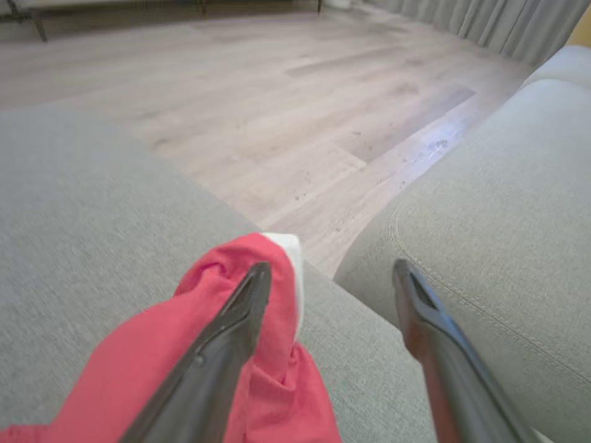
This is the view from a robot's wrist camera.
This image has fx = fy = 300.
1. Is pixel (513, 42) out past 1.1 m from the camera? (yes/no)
Yes.
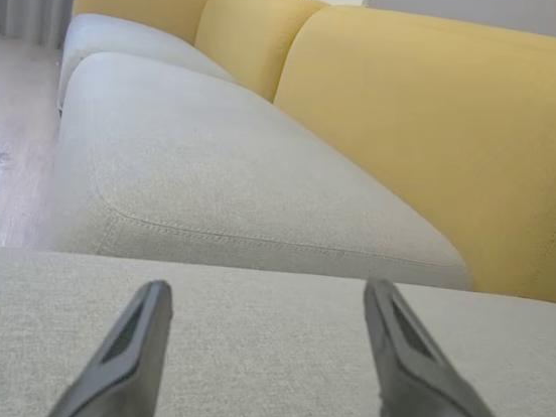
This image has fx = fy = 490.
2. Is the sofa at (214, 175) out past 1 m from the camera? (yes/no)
No.
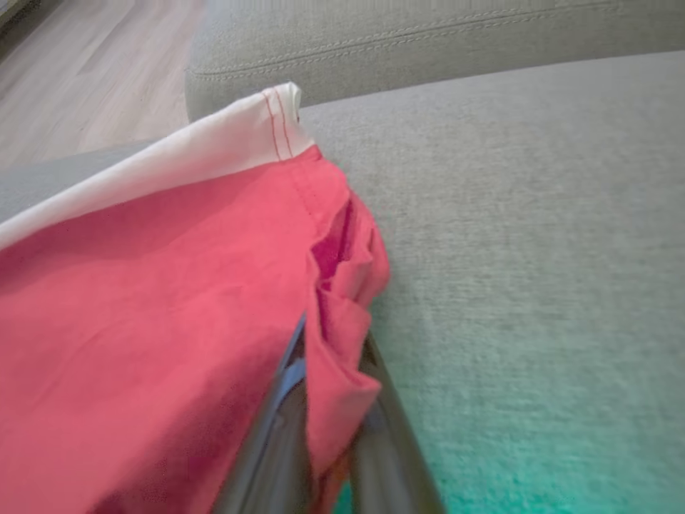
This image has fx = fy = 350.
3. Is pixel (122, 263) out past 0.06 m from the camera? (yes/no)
Yes.
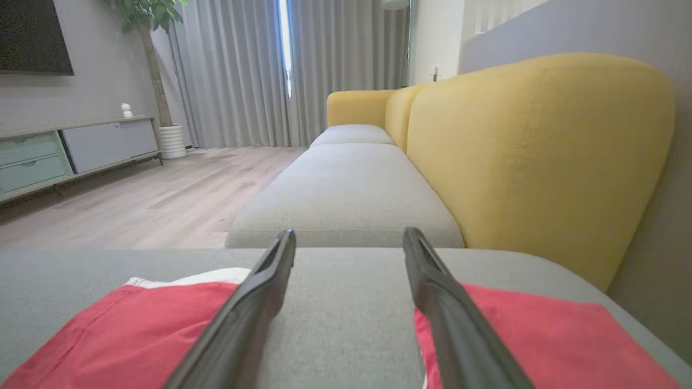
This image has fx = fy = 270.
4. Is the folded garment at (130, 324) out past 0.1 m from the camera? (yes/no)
Yes.
